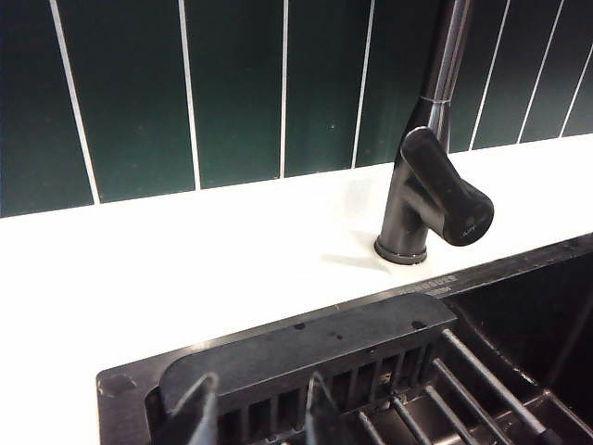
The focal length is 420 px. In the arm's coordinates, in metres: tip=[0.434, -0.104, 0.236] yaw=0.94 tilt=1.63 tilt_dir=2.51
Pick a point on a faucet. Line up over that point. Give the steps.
Faucet: pixel (447, 210)
Where the gripper would land: below the picture
Gap right in the picture ≈ 0.106 m
Gap up in the picture ≈ 0.195 m
Picture right, in the arm's axes = (cos(yaw), sin(yaw)) = (cos(0.94), sin(0.94)) = (0.590, 0.808)
Picture up, in the arm's axes = (-sin(yaw), cos(yaw)) = (-0.808, 0.590)
Move = gap right · picture right + gap up · picture up = 0.106 · (0.590, 0.808) + 0.195 · (-0.808, 0.590) = (-0.095, 0.201) m
Goal = tip + move = (0.434, -0.104) + (-0.095, 0.201) = (0.339, 0.097) m
Distance to move = √((-0.095)² + 0.201²) = 0.222 m
Lined up already (within 0.02 m)? 0.222 ≥ 0.02, so no
